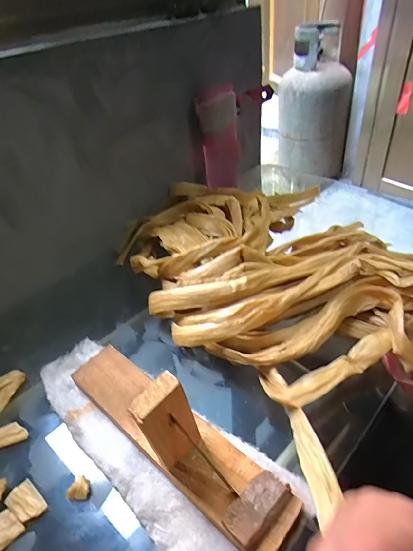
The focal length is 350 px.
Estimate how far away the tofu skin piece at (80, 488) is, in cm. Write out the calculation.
Endpoints: (79, 476), (79, 501)
Actual size: about 2.4 cm
Size in pixels = 501 - 476 = 25 px
Depth = focal length * actual size / size in pixels = 350 * 2.4 / 25 = 33.6 cm
